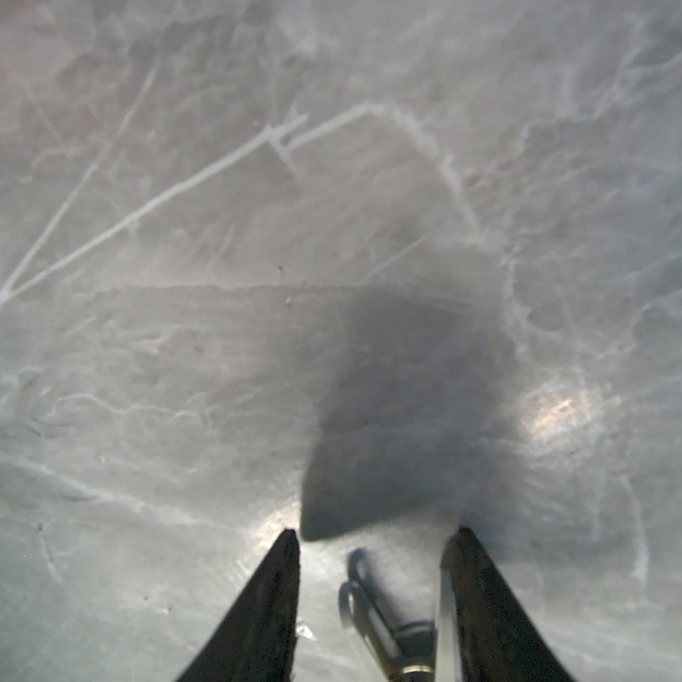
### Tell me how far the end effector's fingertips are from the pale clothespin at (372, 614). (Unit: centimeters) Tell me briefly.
Around 2.3 cm to the pale clothespin at (372, 614).

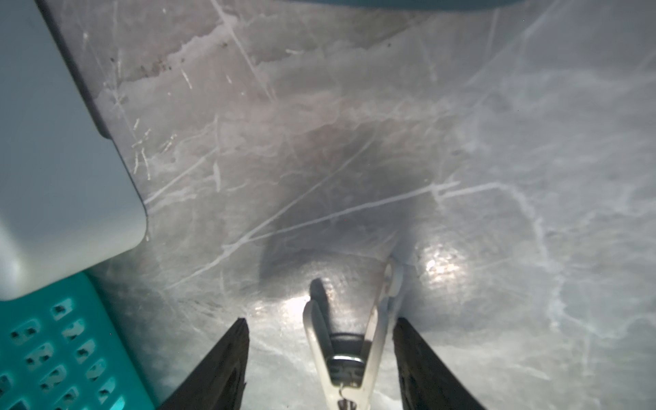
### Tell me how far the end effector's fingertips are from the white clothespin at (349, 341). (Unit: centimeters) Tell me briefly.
Around 1.9 cm to the white clothespin at (349, 341).

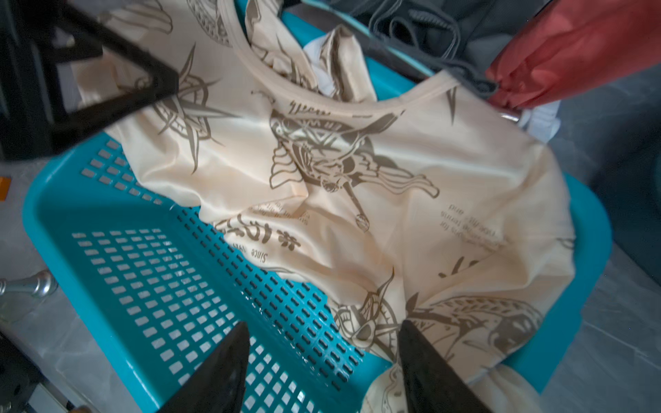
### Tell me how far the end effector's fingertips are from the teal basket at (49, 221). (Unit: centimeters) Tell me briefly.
Around 24.6 cm to the teal basket at (49, 221).

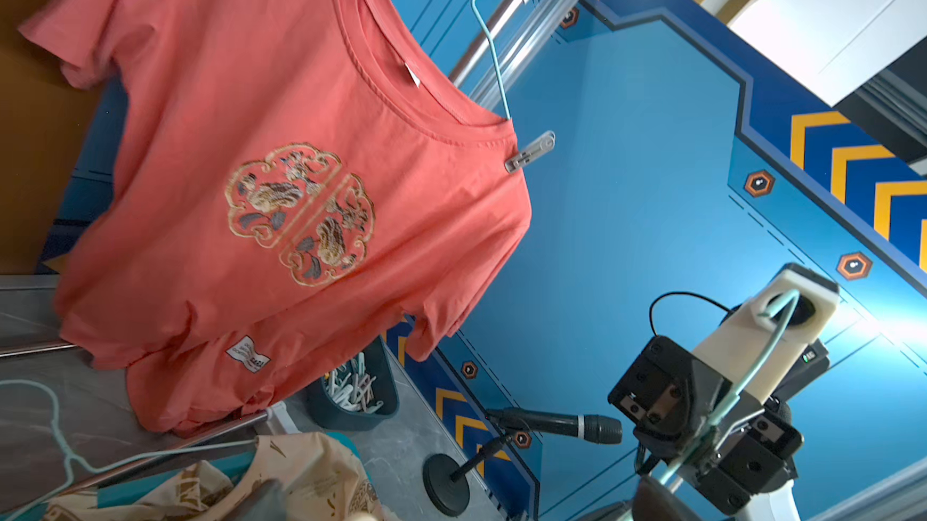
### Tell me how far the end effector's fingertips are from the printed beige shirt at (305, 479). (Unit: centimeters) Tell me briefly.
Around 41.6 cm to the printed beige shirt at (305, 479).

